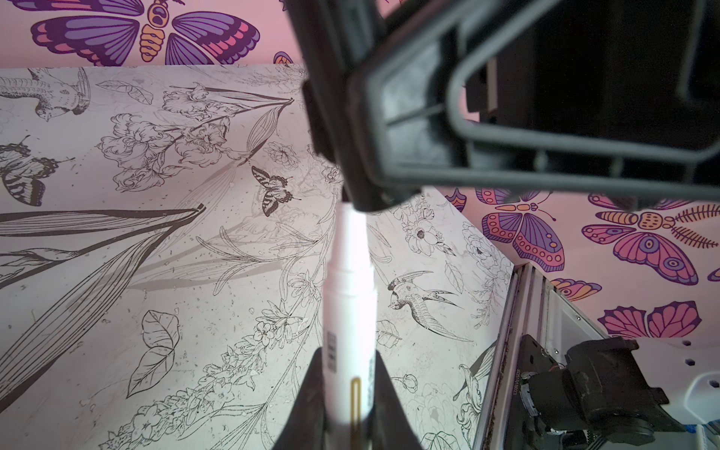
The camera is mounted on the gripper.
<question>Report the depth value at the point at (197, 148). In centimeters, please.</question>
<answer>37</answer>
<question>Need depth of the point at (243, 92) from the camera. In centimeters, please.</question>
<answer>49</answer>
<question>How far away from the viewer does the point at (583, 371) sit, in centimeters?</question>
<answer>30</answer>
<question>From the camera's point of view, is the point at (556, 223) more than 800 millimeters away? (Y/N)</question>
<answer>N</answer>
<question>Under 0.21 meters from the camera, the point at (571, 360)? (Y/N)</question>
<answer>N</answer>
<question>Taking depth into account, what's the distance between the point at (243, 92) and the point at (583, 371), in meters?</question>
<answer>0.65</answer>
